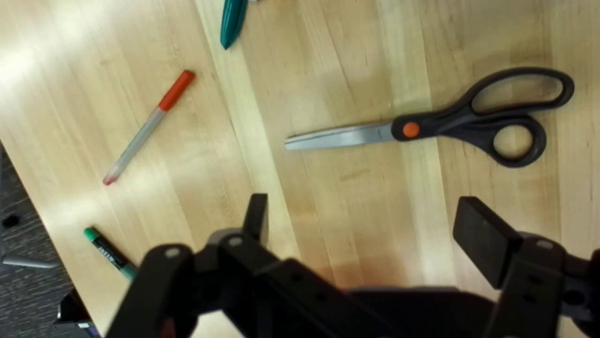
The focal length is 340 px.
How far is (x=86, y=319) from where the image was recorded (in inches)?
58.43

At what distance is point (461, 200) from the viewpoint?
0.157 m

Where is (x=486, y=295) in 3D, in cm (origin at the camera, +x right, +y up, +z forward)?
(16.0, -10.9, 29.5)

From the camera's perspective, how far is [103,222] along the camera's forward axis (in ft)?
1.197

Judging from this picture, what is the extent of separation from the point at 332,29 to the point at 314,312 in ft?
0.720

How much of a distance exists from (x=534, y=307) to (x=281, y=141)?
226 millimetres

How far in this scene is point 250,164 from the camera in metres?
0.302

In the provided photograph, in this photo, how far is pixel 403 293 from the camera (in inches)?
3.69

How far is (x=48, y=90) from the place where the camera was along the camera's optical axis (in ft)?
1.058

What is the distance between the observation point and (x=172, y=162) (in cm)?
32.0

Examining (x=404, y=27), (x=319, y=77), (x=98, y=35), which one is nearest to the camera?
(x=404, y=27)

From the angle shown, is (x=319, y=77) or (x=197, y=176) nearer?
(x=319, y=77)

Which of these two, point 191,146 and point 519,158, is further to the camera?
point 191,146

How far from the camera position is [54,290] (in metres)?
1.976

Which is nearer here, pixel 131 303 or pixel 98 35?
pixel 131 303

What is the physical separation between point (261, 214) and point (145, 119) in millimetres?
224

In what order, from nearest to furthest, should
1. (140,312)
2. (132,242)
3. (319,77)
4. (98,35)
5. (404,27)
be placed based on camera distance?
(140,312) → (404,27) → (319,77) → (98,35) → (132,242)

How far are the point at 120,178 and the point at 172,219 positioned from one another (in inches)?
2.56

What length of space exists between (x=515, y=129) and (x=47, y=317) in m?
2.663

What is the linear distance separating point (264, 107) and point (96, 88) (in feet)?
0.521

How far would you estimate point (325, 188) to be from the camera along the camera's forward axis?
0.965 ft

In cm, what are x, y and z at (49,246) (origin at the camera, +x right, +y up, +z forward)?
(-134.5, -41.3, 184.5)

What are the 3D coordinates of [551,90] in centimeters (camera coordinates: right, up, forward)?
(17.1, 5.3, 23.3)
